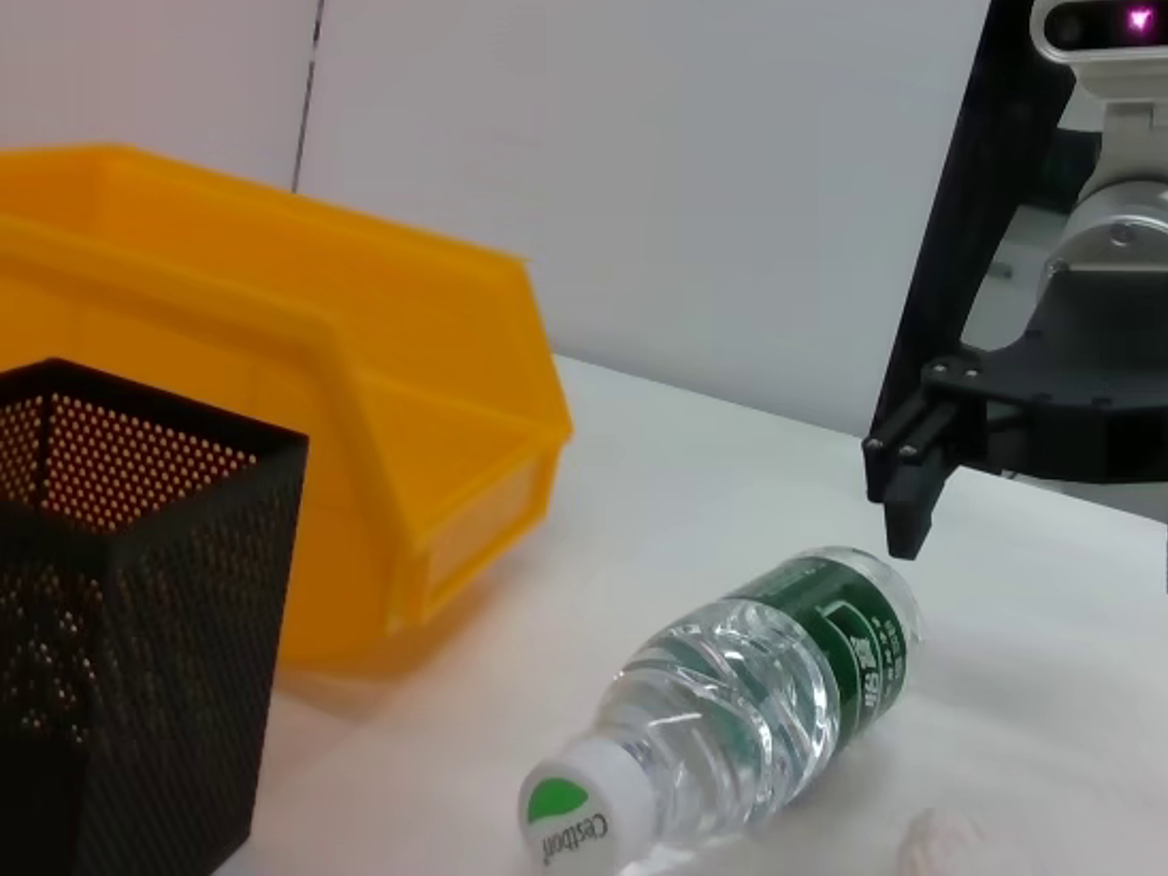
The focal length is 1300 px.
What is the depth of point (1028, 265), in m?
2.387
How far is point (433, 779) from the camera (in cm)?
37.3
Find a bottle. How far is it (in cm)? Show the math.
Position in the image: (747, 708)
Endpoints: (659, 631), (778, 810)
Apparent span = √((778 - 659)² + (810 - 631)²) = 215 px
Actual span ≈ 5.9 cm
Depth = focal length · actual span / apparent span = 1300 · 5.9 / 215 = 35.7 cm
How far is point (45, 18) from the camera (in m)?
0.589
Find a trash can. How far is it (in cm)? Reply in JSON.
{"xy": [182, 631], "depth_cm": 27.1}
